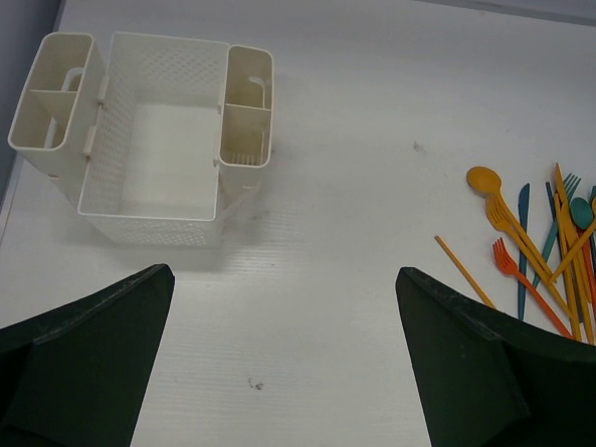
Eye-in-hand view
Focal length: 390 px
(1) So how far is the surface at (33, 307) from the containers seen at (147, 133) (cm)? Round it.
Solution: approximately 23 cm
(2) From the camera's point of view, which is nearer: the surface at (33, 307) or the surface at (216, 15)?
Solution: the surface at (33, 307)
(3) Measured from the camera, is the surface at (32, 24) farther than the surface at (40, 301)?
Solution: yes
